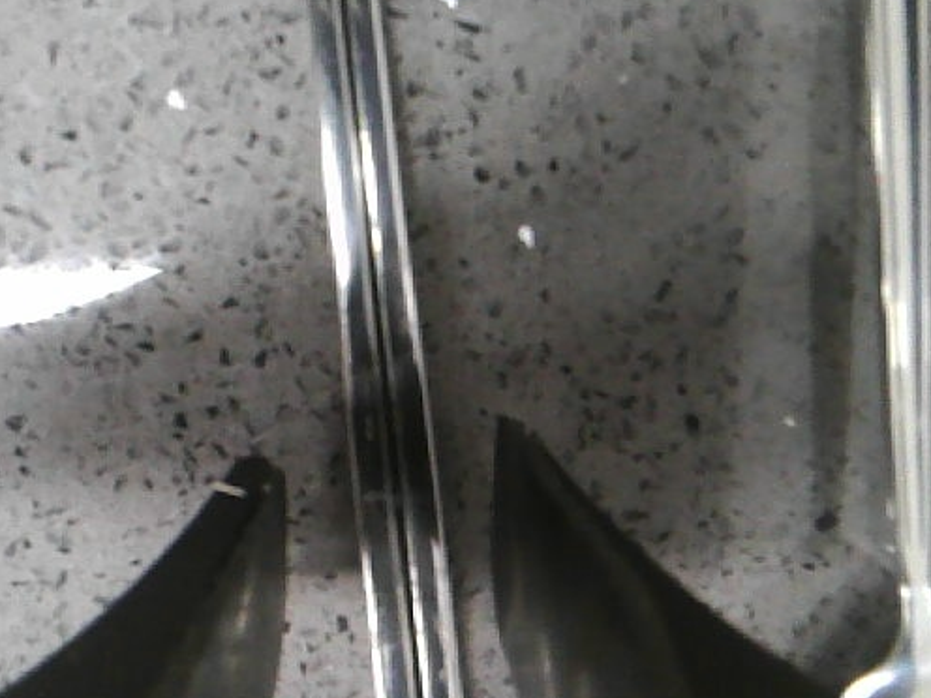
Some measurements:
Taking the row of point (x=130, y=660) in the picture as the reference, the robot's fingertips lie above it.
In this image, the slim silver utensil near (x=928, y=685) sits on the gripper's right.
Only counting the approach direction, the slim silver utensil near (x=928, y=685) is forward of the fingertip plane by 1.5 centimeters.
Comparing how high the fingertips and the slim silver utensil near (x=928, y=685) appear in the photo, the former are higher.
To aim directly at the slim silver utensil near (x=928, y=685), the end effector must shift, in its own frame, down.
